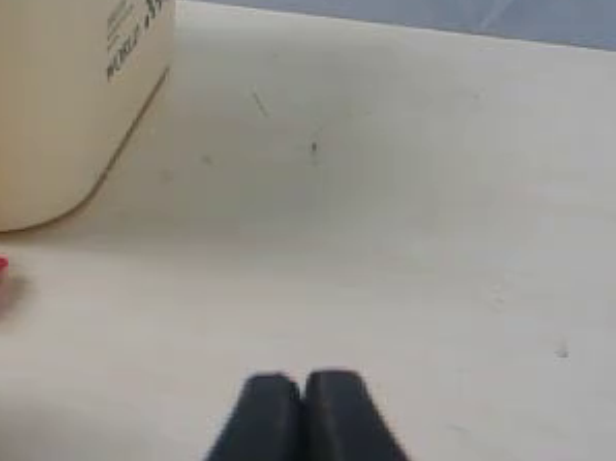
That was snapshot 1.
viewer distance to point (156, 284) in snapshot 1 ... 434 mm
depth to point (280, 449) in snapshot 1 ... 97 mm
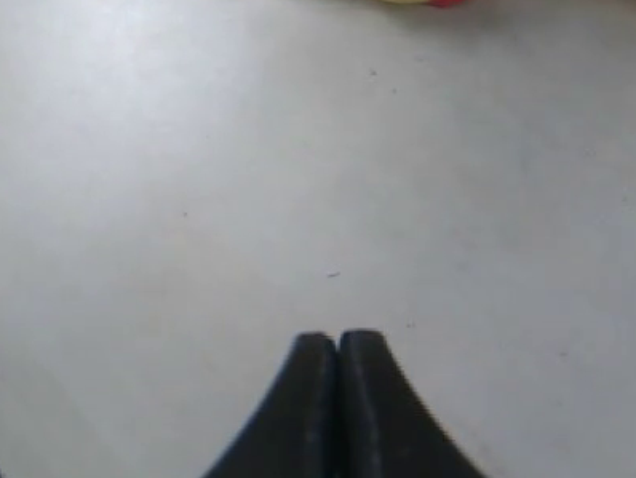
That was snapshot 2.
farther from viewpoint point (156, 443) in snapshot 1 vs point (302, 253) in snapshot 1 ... Point (302, 253) in snapshot 1
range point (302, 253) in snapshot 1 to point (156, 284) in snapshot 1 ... 68 mm
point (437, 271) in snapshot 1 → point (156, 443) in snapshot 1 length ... 152 mm
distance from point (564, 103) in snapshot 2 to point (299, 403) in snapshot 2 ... 274 mm
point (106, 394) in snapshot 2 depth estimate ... 360 mm
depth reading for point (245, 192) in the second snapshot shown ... 365 mm
